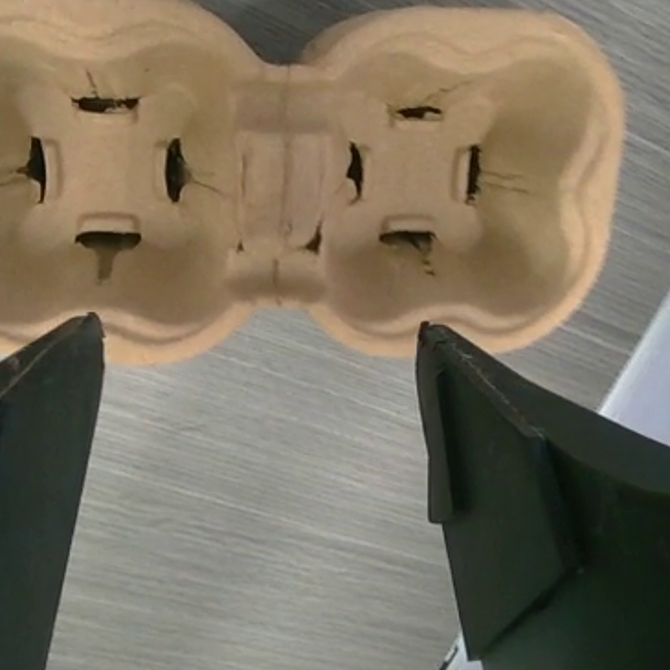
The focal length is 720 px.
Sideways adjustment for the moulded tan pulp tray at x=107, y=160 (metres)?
left: 0.052
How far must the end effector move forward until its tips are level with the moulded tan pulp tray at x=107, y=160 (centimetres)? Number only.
9.5
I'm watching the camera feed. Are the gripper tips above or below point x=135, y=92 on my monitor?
below
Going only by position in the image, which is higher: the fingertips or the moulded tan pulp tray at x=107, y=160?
the moulded tan pulp tray at x=107, y=160
